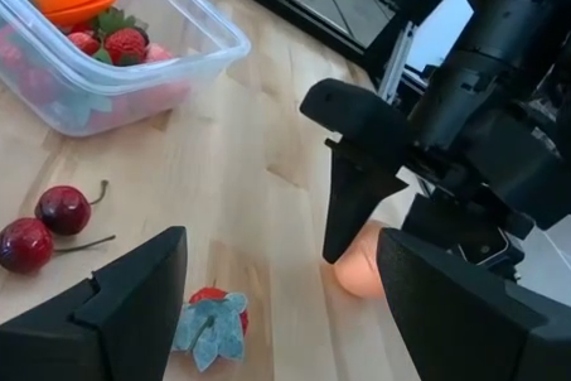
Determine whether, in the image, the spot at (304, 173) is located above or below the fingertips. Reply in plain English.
The spot at (304, 173) appears above the fingertips in the image.

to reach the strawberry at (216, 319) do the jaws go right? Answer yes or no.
No

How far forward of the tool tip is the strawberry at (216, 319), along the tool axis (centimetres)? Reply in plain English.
The forward offset of the strawberry at (216, 319) from the gripper's fingertips along the tool axis is 6.4 cm.

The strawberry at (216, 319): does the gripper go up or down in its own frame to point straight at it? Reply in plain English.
In the gripper's frame, the vertical direction toward the strawberry at (216, 319) is down.

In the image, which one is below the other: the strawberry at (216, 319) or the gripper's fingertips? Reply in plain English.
The strawberry at (216, 319) appears below the gripper's fingertips in the image.

